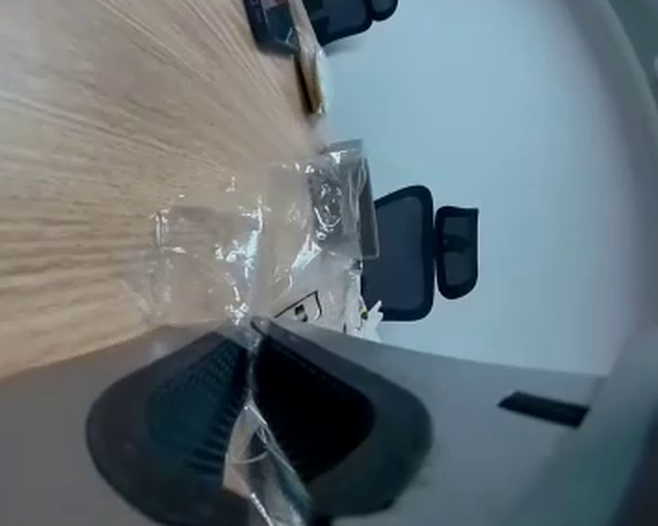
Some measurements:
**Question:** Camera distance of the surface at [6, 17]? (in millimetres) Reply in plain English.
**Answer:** The distance from the camera to the surface at [6, 17] is 17 millimetres.

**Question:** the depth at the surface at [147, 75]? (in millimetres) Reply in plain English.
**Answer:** Relative to the camera, the surface at [147, 75] sits at a depth of 65 millimetres.

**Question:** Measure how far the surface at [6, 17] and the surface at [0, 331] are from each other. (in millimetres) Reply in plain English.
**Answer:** The distance separating the surface at [6, 17] and the surface at [0, 331] is roughly 69 millimetres.

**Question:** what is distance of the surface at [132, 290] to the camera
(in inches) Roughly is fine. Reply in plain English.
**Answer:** The distance between the lens and the surface at [132, 290] is 3 inches.

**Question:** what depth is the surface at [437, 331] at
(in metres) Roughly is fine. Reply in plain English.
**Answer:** The camera sees the surface at [437, 331] at a depth of 1.53 metres.

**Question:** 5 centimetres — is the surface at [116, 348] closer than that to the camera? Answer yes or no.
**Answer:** no

